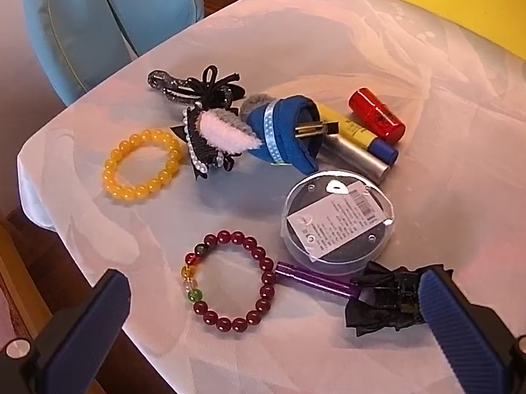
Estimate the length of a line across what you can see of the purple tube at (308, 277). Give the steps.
Physical span ≈ 5.9 cm
Edge pixels: (275, 266), (359, 294)
Span in the image = √((359 - 275)² + (294 - 266)²) = 89 px
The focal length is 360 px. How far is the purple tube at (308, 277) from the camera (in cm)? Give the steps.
Distance from the camera = focal length × physical span / span in the image = 360 × 5.9 / 89 = 23.9 cm
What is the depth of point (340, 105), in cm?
33.4
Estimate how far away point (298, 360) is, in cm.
20.3
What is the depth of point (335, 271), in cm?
22.4
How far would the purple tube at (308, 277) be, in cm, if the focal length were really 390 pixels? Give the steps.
Distance from the camera = focal length × physical span / span in the image = 390 × 5.9 / 89 = 25.9 cm
